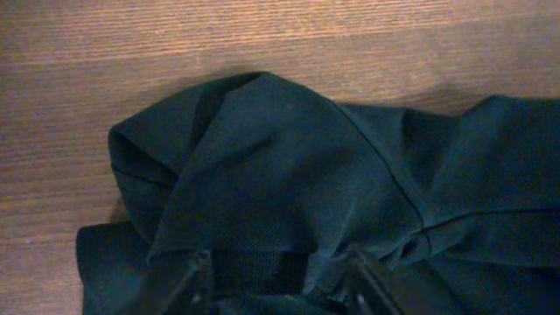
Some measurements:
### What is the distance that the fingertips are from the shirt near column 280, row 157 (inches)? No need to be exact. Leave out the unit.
2

